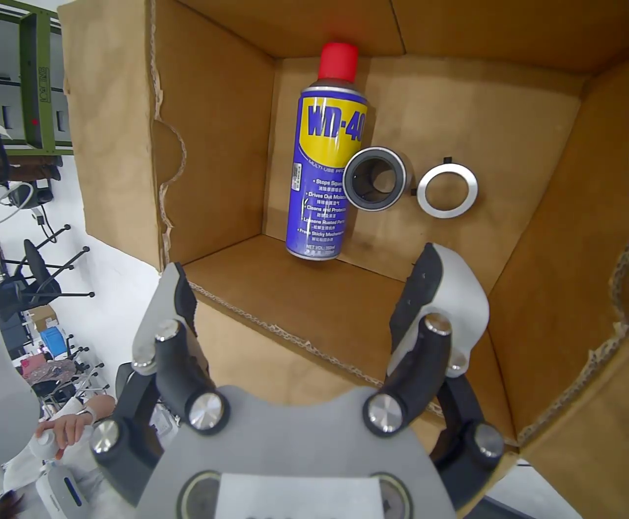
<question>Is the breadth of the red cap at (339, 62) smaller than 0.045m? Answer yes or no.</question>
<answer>yes</answer>
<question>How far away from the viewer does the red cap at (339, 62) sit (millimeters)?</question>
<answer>Depth: 192mm.</answer>
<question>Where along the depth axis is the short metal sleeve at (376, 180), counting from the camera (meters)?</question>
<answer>The short metal sleeve at (376, 180) sits about 0.236m away.</answer>
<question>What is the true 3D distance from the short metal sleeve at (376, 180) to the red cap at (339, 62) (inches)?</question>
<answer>Around 4.2in, point to point.</answer>
